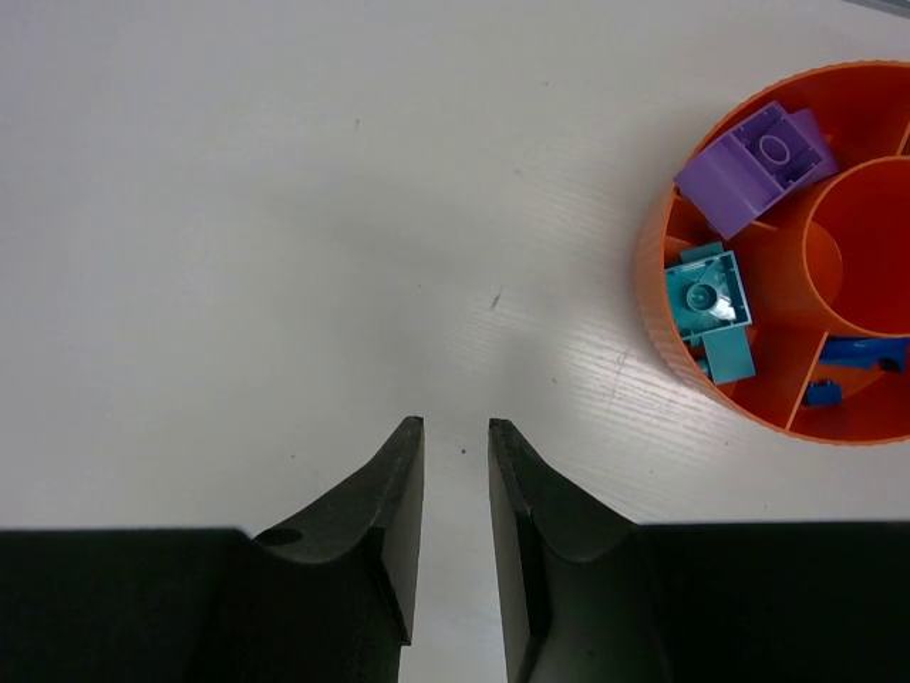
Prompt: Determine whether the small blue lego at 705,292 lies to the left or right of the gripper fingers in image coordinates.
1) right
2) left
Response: 1) right

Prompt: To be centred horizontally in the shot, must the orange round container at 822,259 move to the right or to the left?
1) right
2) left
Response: 2) left

